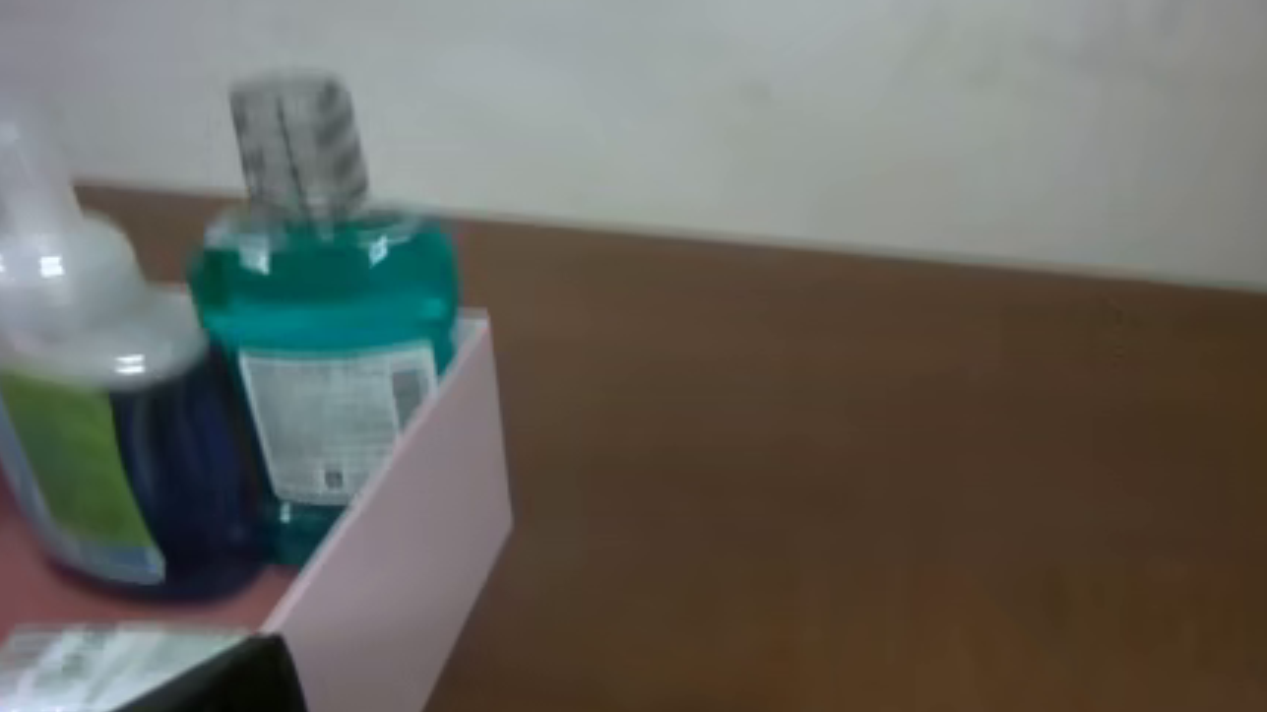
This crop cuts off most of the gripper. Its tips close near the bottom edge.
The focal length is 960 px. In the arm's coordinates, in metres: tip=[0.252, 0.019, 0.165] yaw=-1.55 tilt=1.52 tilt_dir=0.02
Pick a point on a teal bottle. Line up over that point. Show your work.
Teal bottle: pixel (320, 279)
Where the gripper would land: below the image
Gap right in the image ≈ -0.131 m
Gap up in the image ≈ 0.190 m
Image right, in the arm's axes = (cos(yaw), sin(yaw)) = (cos(-1.55), sin(-1.55)) = (0.021, -1.000)
Image up, in the arm's axes = (-sin(yaw), cos(yaw)) = (1.000, 0.021)
Move = gap right × image right + gap up × image up = -0.131 × (0.021, -1.000) + 0.190 × (1.000, 0.021) = (0.187, 0.135) m
Goal = tip + move = (0.252, 0.019) + (0.187, 0.135) = (0.439, 0.154) m
Length of the move = √(0.187² + 0.135²) = 0.231 m
Lined up before moving (within 0.02 m)? 0.231 ≥ 0.02, so no
